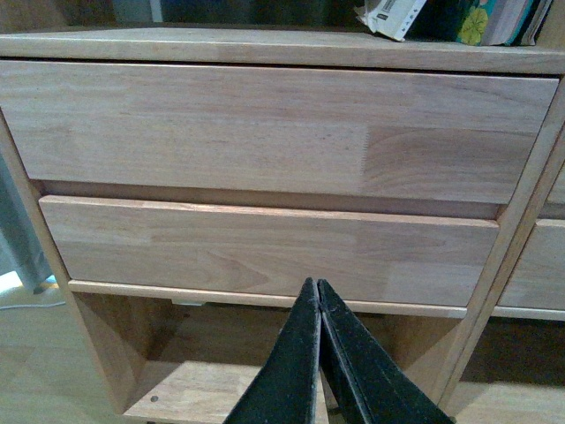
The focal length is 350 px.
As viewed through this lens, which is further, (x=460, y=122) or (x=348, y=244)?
(x=348, y=244)

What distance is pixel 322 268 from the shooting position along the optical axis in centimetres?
44.8

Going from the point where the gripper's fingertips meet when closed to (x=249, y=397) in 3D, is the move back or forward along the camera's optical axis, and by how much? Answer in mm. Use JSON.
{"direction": "back", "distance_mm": 42}

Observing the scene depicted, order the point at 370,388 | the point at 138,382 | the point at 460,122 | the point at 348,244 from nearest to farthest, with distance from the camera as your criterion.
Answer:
the point at 370,388
the point at 460,122
the point at 348,244
the point at 138,382

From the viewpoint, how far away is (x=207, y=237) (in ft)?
1.422

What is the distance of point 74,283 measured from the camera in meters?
0.493

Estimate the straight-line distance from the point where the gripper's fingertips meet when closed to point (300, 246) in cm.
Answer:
33.1

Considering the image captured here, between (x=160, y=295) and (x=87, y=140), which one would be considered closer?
(x=87, y=140)

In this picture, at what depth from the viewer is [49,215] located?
1.421 ft

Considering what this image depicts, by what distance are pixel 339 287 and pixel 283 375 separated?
0.412 m

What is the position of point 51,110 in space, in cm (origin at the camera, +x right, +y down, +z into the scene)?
(-23.9, -11.0, 36.1)

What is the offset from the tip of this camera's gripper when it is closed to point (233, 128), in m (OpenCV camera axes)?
(-0.058, -0.111, 0.255)

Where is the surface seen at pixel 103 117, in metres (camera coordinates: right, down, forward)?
(-0.184, -0.103, 0.361)

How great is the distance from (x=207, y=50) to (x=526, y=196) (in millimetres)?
359

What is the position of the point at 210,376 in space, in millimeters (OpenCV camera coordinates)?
(-151, 336, 739)

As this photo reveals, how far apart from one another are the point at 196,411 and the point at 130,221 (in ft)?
1.472

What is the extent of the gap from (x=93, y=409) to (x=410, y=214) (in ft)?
2.398

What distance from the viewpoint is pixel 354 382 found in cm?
6.3

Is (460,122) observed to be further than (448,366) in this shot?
No

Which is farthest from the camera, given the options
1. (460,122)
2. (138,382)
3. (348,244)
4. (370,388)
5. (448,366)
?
(138,382)

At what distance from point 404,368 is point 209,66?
2.157ft

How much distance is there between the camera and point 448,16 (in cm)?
39.4

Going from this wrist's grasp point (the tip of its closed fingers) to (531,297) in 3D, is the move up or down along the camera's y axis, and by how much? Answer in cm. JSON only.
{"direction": "down", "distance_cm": 8.4}

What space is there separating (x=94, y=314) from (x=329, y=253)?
0.398m

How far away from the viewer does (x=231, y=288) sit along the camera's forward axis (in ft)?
1.570

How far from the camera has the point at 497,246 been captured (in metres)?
0.412

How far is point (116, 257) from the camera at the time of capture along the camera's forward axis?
463 mm
